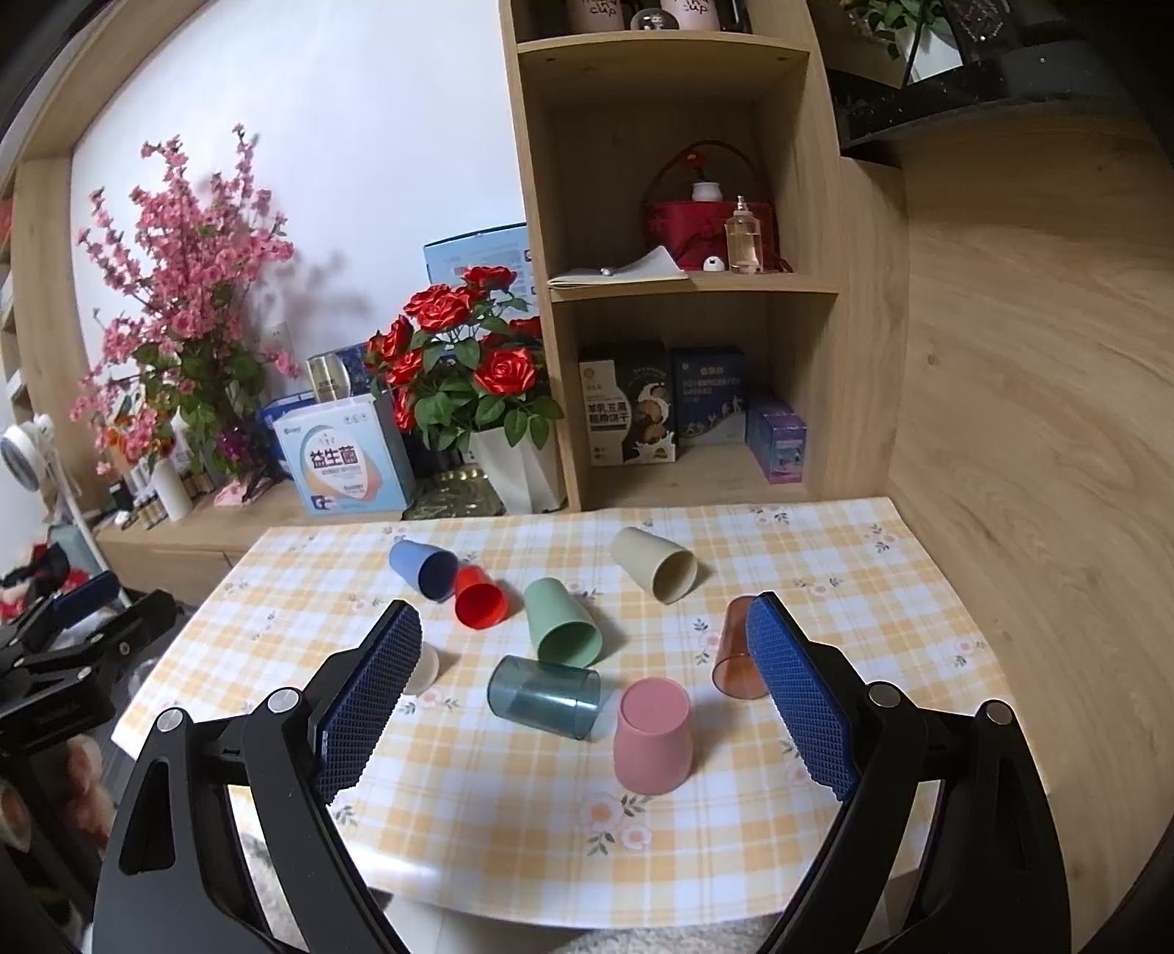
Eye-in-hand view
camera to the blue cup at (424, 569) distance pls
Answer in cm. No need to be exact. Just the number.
58
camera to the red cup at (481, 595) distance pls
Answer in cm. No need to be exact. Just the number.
54
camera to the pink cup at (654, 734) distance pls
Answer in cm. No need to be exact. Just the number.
29
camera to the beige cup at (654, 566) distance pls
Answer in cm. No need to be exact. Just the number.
51
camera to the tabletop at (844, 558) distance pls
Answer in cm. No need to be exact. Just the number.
55
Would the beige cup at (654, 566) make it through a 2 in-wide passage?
Nope.
